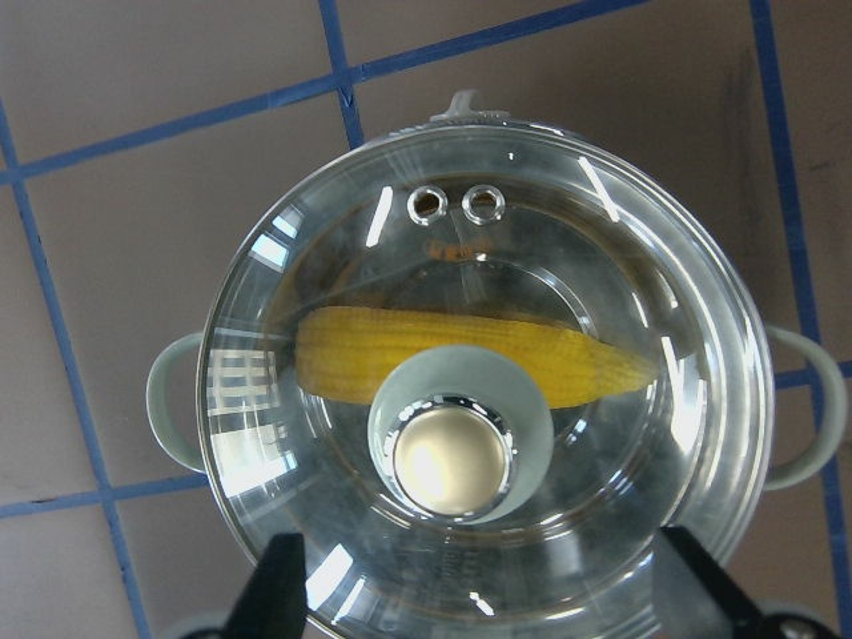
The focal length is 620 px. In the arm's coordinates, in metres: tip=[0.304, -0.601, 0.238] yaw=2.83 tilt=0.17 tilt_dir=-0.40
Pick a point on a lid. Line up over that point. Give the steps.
Lid: pixel (457, 513)
Going straight down, the gripper lands at: (487, 490)
Offset right in the image ≈ -0.010 m
Offset up in the image ≈ -0.008 m
Image right, in the arm's axes = (cos(yaw), sin(yaw)) = (cos(2.83), sin(2.83)) = (-0.952, 0.307)
Image up, in the arm's axes = (-sin(yaw), cos(yaw)) = (-0.307, -0.952)
Move = offset right * image right + offset up * image up = -0.010 * (-0.952, 0.307) + (-0.008) * (-0.307, -0.952) = (0.012, 0.005) m
Target = tip + move = (0.304, -0.601) + (0.012, 0.005) = (0.316, -0.596) m
Length of the move = sqrt(0.012^2 + 0.005^2) = 0.013 m
Lined up before moving (within 0.02 m)? 0.013 < 0.02, so yes
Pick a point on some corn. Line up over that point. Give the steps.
Corn: pixel (350, 346)
Going straight down, the gripper lands at: (487, 490)
Offset right in the image ≈ -0.076 m
Offset up in the image ≈ 0.033 m
Image right, in the arm's axes = (cos(yaw), sin(yaw)) = (cos(2.83), sin(2.83)) = (-0.952, 0.307)
Image up, in the arm's axes = (-sin(yaw), cos(yaw)) = (-0.307, -0.952)
Move = offset right * image right + offset up * image up = -0.076 * (-0.952, 0.307) + 0.033 * (-0.307, -0.952) = (0.062, -0.055) m
Target = tip + move = (0.304, -0.601) + (0.062, -0.055) = (0.366, -0.656) m
Length of the move = sqrt(0.062^2 + (-0.055)^2) = 0.083 m
Lined up before moving (within 0.02 m)? 0.083 >= 0.02, so no
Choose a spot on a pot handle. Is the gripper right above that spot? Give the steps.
Pot handle: pixel (173, 442)
Going straight down, the gripper lands at: (487, 490)
Offset right in the image ≈ -0.159 m
Offset up in the image ≈ -0.011 m (measured in the arm's xy plane; from this camera angle, the point appears above the landing spot)
Image right, in the arm's axes = (cos(yaw), sin(yaw)) = (cos(2.83), sin(2.83)) = (-0.952, 0.307)
Image up, in the arm's axes = (-sin(yaw), cos(yaw)) = (-0.307, -0.952)
Move = offset right * image right + offset up * image up = -0.159 * (-0.952, 0.307) + (-0.011) * (-0.307, -0.952) = (0.155, -0.038) m
Target = tip + move = (0.304, -0.601) + (0.155, -0.038) = (0.459, -0.639) m
Length of the move = sqrt(0.155^2 + (-0.038)^2) = 0.160 m
Lined up (within 0.02 m)? 0.160 >= 0.02, so no
